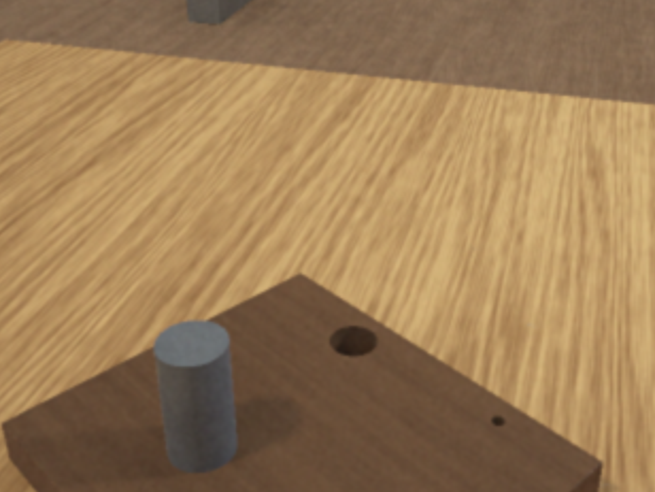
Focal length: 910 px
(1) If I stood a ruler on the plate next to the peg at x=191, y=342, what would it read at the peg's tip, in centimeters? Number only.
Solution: 5
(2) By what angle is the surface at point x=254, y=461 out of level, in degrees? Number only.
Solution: 0
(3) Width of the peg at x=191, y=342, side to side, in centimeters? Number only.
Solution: 3
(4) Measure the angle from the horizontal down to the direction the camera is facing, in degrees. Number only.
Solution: 32
